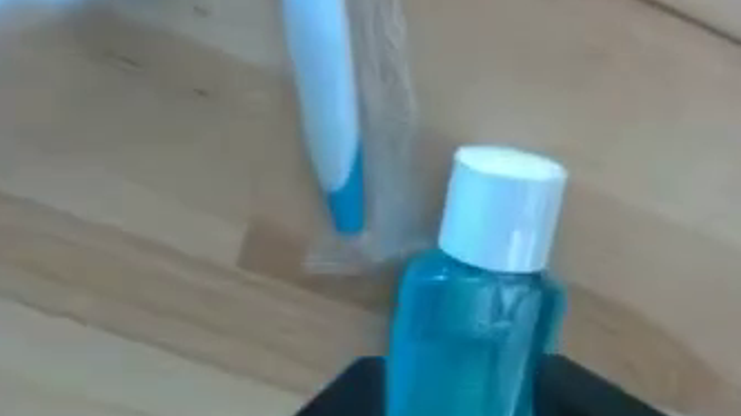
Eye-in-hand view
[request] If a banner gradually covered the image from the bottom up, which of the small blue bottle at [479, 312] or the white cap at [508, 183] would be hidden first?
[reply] the small blue bottle
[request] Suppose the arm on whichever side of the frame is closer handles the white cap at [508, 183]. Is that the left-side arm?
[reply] no
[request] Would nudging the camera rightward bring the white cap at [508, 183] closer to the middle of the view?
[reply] yes
